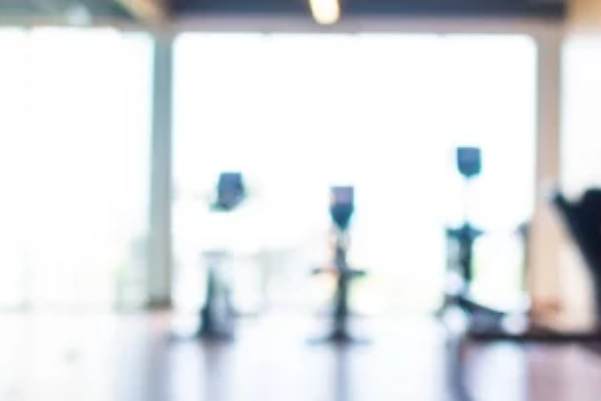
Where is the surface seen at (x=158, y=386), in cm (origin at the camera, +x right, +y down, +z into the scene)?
(-83, 109, 612)

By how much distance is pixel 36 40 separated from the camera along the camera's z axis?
21.1ft

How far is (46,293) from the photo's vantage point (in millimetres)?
7958

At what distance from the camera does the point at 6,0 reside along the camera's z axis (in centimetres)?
618

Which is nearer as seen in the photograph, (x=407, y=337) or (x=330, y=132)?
(x=407, y=337)

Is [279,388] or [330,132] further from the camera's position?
[330,132]

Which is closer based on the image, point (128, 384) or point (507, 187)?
point (128, 384)

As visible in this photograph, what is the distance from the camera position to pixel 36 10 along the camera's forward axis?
22.0ft

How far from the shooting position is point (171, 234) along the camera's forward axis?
11.1 metres

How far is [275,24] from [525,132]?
117 inches

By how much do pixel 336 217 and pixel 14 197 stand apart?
11.7 ft

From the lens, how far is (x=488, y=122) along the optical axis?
36.9 feet

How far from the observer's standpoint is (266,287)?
11.6m

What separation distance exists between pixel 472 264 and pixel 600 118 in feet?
5.74

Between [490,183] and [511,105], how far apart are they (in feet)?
2.99

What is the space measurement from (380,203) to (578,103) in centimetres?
275

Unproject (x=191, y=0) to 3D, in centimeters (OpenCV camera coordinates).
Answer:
(-116, -213, 1108)

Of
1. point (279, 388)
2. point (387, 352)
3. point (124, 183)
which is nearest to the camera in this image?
point (279, 388)

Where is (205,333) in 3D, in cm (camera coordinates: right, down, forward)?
(-79, 111, 866)

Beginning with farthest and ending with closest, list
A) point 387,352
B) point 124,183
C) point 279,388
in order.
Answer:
1. point 124,183
2. point 387,352
3. point 279,388

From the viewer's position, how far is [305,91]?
37.4 feet

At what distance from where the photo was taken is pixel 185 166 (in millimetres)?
11228

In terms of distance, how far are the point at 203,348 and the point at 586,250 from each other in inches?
157
